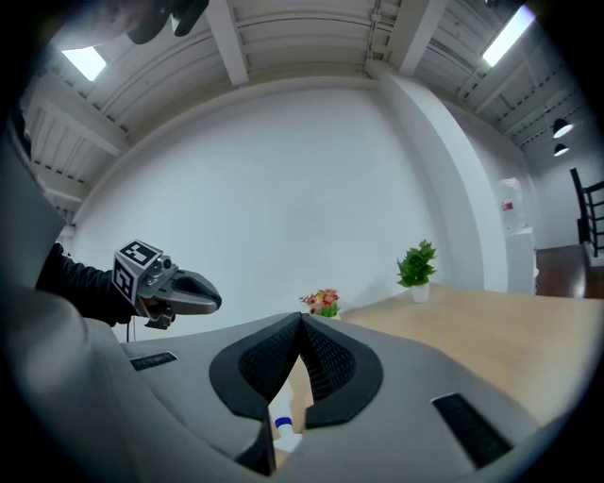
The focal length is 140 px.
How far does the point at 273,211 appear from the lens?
1.052 meters

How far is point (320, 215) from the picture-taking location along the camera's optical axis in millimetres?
1033

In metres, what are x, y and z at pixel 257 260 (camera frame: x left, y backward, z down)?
(0.318, -1.017, 0.134)

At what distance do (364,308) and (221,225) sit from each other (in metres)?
1.209

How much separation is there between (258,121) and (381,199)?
4.650ft

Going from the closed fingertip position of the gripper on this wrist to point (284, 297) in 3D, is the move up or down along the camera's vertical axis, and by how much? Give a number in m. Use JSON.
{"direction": "down", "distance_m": 0.342}

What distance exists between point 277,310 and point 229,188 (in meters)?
1.061

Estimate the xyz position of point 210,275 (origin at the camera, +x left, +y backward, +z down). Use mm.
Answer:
(718, -1019, 267)

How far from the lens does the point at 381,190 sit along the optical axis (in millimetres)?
1041

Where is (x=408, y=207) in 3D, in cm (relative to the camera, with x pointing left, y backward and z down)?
(-91.7, -102.1, -30.4)

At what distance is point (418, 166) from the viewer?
106.3 centimetres

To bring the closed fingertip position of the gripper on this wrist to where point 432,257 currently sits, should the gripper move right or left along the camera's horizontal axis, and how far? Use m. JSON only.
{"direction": "right", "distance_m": 0.745}

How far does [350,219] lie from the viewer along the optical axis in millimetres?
1022

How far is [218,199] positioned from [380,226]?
1.340 meters

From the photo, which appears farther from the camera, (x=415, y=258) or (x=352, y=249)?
(x=352, y=249)

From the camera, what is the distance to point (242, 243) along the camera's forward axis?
103.6 cm

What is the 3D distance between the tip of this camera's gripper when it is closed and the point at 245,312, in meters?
1.078

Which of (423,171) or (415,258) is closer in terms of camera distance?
(415,258)

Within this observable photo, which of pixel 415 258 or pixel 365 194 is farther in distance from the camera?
pixel 365 194

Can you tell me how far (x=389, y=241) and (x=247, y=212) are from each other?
112.0 cm

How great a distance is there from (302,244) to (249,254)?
0.401 meters

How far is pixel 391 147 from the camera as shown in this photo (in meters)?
1.089

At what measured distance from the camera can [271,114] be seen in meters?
1.168

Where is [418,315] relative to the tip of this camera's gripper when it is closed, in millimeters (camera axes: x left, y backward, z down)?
(-556, -398, 285)

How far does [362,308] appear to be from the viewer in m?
0.811
